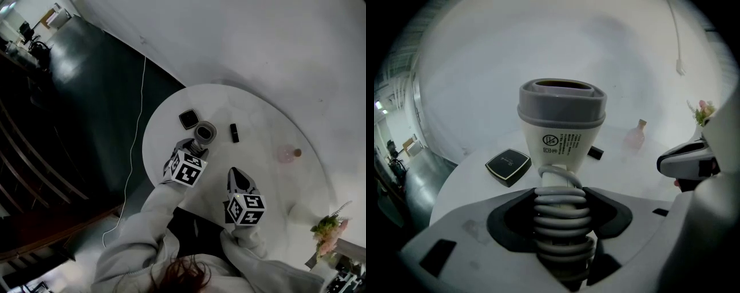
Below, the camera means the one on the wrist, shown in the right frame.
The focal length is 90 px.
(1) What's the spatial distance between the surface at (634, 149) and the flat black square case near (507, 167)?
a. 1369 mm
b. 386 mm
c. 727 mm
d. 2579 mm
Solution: b
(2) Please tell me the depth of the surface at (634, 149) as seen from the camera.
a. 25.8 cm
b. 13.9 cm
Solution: a
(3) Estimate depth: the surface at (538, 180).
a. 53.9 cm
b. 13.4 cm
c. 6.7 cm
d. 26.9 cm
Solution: b
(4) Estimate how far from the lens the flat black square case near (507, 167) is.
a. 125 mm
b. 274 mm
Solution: a
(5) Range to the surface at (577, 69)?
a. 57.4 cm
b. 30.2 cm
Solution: b
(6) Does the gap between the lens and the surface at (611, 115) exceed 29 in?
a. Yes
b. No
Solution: b
